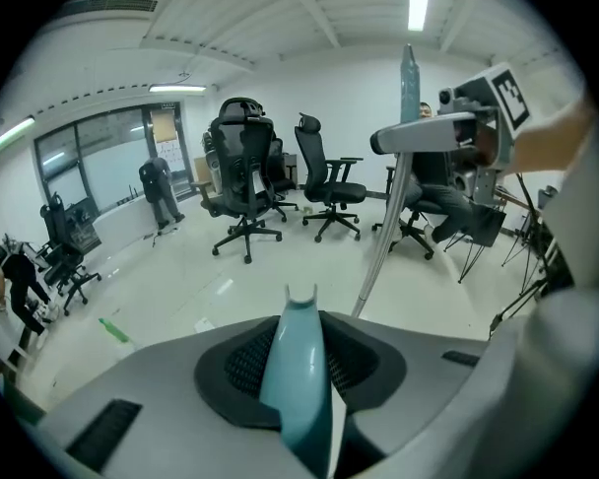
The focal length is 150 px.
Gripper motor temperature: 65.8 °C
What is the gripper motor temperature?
The gripper motor temperature is 65.8 °C.
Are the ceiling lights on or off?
The ceiling lights are on.
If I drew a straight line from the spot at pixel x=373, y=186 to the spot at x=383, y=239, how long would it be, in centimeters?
approx. 269.3 cm
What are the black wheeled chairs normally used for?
They are normally used for sitting on, such as at a desk.
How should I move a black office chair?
Hold the backrest and roll it gently.
